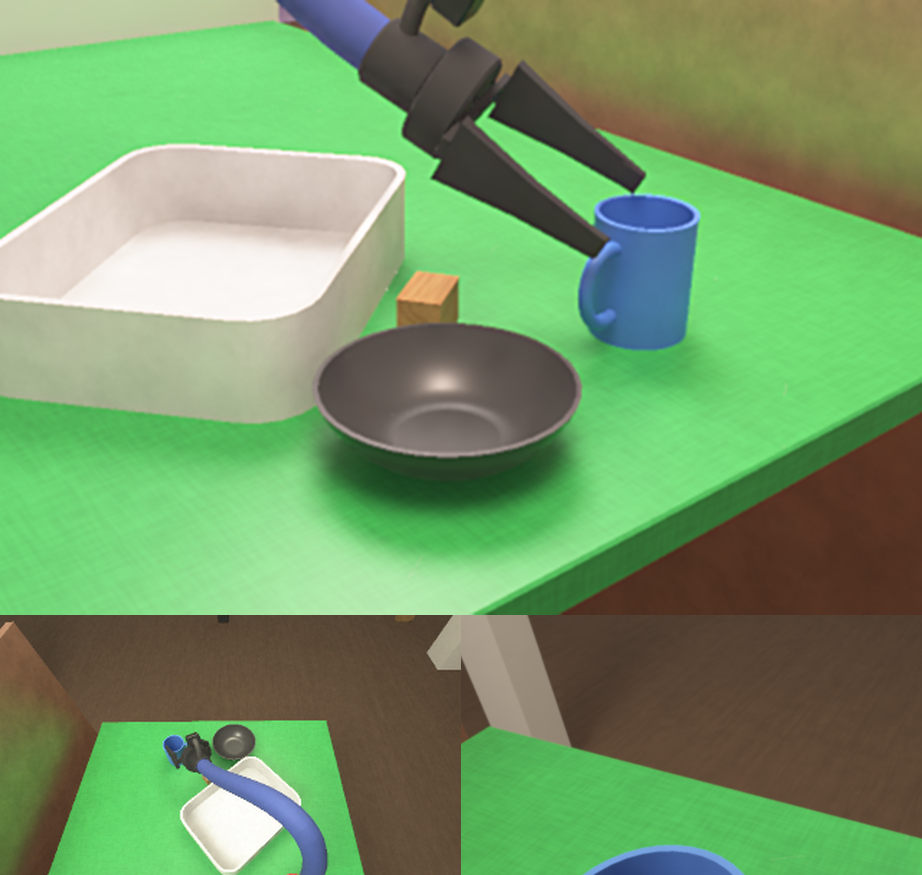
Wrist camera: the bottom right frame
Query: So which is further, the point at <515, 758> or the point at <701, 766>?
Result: Probably the point at <701, 766>.
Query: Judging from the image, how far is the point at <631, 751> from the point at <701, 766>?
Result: Just about 1.0 feet.
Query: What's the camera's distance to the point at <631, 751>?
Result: About 6.4 feet.
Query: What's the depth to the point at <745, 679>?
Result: Approximately 7.6 feet.
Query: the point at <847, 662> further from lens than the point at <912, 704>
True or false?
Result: true
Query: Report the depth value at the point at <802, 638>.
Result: 8.5 feet.
